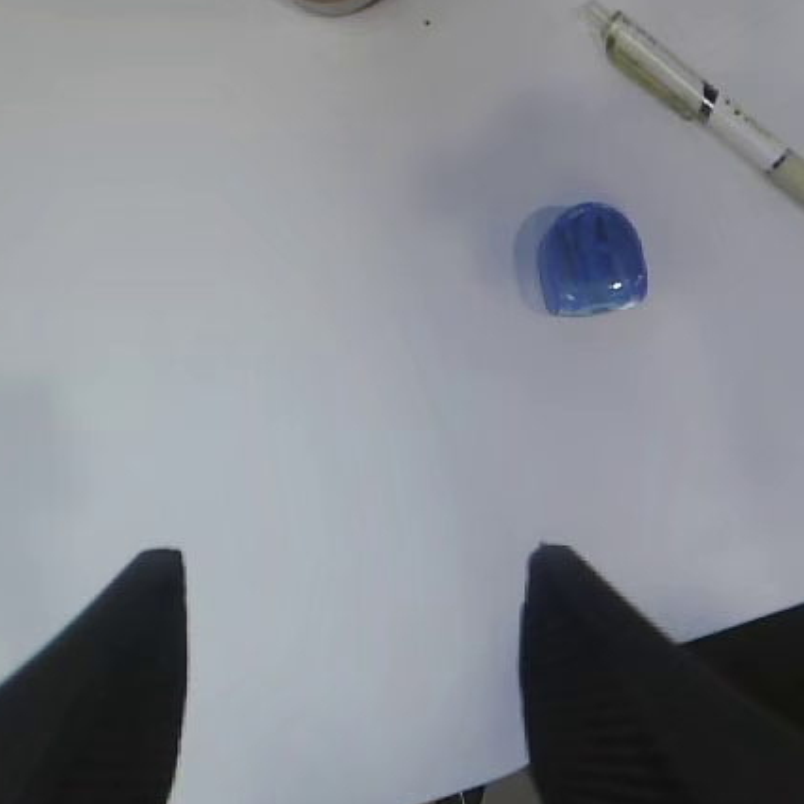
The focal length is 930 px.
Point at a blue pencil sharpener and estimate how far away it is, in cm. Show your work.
Location: (589, 257)
Opposite edges: (579, 204), (601, 312)
Span in pixels = sqrt((601 - 579)^2 + (312 - 204)^2) = 110 px
Actual span: about 4.1 cm
Distance = focal length * actual span / span in pixels = 930 * 4.1 / 110 = 34.7 cm
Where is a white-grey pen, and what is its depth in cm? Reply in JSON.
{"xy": [631, 50], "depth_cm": 35.9}
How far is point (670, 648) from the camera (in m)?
0.092
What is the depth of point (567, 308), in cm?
34.6
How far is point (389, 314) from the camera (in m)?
0.361
